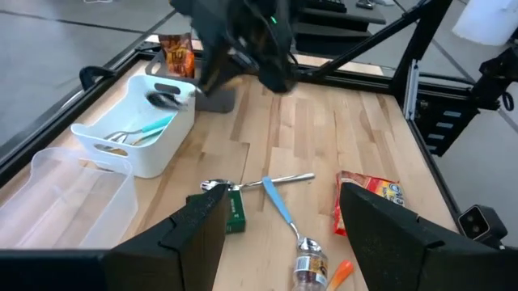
The vertical component of the green packet at (236, 222)'s offset from the gripper axis, in the wrist image, is 0.168 m down.
Ignoring sideways offset, the green packet at (236, 222) is ahead of the fingertips along the gripper's axis by 0.212 m.
Laterally, the green packet at (236, 222) lies away from the gripper tips by 0.045 m to the left.
Laterally, the blue-handled utensil at (306, 243) lies away from the gripper tips by 0.053 m to the right.
